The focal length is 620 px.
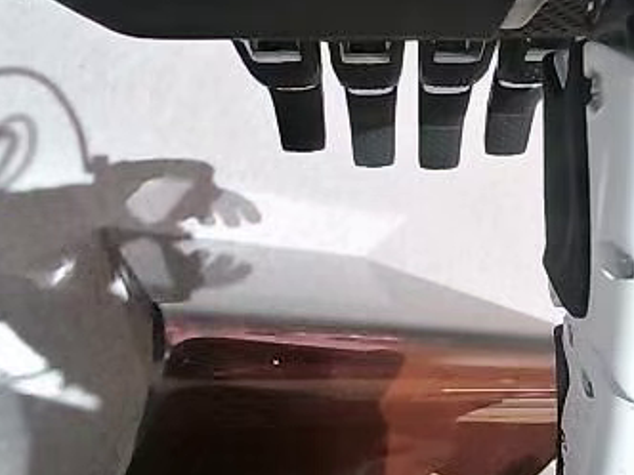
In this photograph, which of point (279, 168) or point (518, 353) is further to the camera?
point (279, 168)

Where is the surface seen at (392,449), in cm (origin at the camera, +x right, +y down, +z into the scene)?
(4.1, 11.4, 33.3)

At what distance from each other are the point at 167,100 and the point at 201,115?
1.41 inches

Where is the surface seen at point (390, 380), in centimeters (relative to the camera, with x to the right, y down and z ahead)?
(3.6, 7.0, 30.0)

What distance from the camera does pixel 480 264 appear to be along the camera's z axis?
31.10 inches

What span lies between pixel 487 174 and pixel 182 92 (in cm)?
40.0

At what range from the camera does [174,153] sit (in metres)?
0.65

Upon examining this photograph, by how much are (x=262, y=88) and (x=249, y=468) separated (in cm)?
47.0

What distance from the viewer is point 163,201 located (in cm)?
64.1

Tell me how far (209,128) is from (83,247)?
16.7 cm

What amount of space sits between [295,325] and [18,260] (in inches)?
15.45

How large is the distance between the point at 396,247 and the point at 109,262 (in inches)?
12.33

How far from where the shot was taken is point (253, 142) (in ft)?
2.23

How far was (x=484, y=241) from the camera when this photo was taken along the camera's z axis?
2.607ft

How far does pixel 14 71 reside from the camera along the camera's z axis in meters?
0.60

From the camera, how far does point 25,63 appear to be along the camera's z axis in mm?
601

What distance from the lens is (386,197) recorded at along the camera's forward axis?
0.74 meters

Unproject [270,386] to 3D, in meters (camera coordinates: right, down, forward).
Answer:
(-0.019, 0.064, 0.275)

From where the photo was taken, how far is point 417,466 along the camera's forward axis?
0.35 meters
